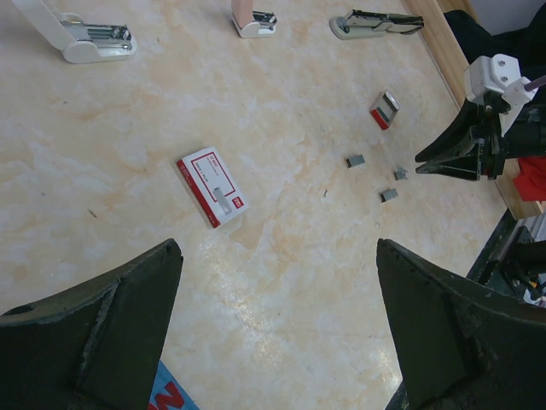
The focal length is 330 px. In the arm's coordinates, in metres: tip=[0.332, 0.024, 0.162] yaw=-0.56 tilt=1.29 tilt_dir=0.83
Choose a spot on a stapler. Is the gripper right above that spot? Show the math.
Stapler: pixel (84, 43)
Where the gripper would land: (184, 287)
Error right in the picture ~ -0.108 m
Error up in the picture ~ 0.176 m
Picture right, in the arm's axes = (cos(yaw), sin(yaw)) = (cos(-0.56), sin(-0.56)) = (0.847, -0.531)
Picture up, in the arm's axes = (-sin(yaw), cos(yaw)) = (0.531, 0.847)
Move = error right * picture right + error up * picture up = -0.108 * (0.847, -0.531) + 0.176 * (0.531, 0.847) = (0.002, 0.206) m
New position = tip + move = (0.332, 0.024) + (0.002, 0.206) = (0.334, 0.230) m
Distance to move = sqrt(0.002**2 + 0.206**2) = 0.206 m
Lined up (within 0.02 m)? 0.206 >= 0.02, so no
